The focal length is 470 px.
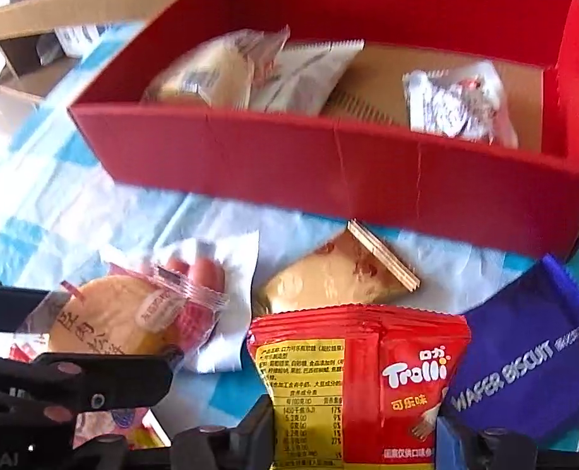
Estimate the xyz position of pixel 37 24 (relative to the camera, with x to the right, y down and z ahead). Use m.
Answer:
(-0.370, -0.313, 0.563)

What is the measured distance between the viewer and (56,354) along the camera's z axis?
12.2 cm

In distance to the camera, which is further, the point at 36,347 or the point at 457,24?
the point at 457,24

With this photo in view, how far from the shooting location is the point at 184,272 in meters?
0.23

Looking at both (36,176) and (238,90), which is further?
(36,176)

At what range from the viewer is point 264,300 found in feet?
0.73

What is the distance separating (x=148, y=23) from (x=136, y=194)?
121mm

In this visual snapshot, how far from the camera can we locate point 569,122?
22.8cm

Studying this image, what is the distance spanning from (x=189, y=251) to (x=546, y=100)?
245 millimetres

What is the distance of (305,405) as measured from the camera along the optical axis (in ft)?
0.41

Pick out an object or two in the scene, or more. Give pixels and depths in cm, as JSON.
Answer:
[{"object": "white packet", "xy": [226, 264], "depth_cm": 23.6}, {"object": "purple wafer biscuit pack", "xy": [536, 365], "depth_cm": 17.1}, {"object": "gold packet", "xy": [334, 270], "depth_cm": 22.2}]

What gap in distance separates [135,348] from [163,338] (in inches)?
0.45

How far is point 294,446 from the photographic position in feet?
0.40

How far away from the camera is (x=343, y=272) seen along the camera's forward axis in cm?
22.0

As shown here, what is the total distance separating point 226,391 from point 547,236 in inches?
6.51

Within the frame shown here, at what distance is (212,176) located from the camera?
0.26 m

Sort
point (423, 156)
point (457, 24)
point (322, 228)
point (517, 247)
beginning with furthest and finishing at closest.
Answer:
1. point (457, 24)
2. point (322, 228)
3. point (517, 247)
4. point (423, 156)

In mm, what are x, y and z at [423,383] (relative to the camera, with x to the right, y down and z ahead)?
(37, 41, 121)
